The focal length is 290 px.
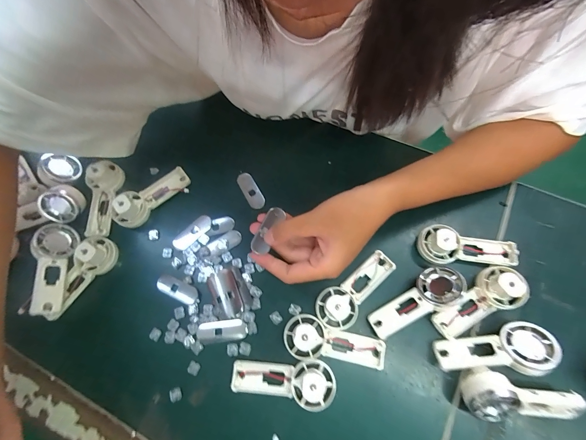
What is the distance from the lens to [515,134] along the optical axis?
0.948 feet

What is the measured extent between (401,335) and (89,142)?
0.370m

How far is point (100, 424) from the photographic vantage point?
0.884ft

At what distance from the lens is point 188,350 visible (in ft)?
0.939

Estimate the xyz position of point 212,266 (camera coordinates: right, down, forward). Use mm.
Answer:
(-88, 51, 313)

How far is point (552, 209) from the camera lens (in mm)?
316

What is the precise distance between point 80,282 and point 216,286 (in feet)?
0.482

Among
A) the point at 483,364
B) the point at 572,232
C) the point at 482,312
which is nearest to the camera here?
the point at 483,364

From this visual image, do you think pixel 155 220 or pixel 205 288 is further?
pixel 155 220

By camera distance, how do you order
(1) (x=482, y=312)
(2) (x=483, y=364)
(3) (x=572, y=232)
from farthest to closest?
(3) (x=572, y=232) → (1) (x=482, y=312) → (2) (x=483, y=364)

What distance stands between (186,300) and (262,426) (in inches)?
5.56

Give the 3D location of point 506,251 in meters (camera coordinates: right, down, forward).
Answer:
(0.221, 0.033, 0.297)

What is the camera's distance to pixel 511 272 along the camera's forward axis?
0.268 m

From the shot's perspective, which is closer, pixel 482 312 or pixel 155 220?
pixel 482 312

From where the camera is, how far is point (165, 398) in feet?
0.894

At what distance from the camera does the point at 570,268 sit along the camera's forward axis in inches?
11.76

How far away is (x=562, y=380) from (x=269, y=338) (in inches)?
10.58

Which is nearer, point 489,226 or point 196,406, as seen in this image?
point 196,406

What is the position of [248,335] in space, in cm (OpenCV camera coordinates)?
(-4.5, 11.6, 28.7)

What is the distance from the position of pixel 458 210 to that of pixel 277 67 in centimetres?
24.9

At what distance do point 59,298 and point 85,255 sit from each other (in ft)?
0.163

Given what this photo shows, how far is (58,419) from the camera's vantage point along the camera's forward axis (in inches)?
10.67

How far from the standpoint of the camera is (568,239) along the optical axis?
30.5 centimetres
